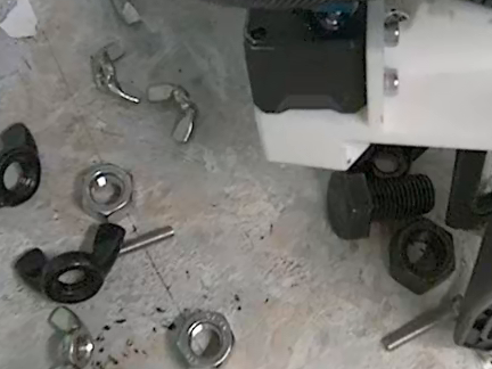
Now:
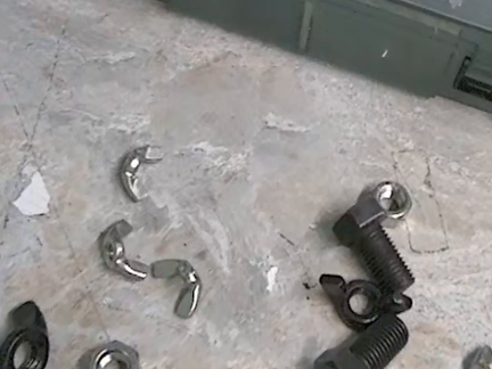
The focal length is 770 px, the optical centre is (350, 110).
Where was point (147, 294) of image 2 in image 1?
[141, 119]
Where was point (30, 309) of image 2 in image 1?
[20, 131]
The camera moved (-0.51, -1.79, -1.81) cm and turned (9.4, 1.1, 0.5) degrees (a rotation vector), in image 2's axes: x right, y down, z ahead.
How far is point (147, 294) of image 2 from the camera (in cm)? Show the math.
In image 1: (141, 119)
Lens distortion: small, but non-square pixels can throw off triangulation
Depth ≈ 32.9 cm
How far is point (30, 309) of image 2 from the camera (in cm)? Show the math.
In image 1: (20, 131)
Lens distortion: small, but non-square pixels can throw off triangulation
Depth ≈ 31.2 cm
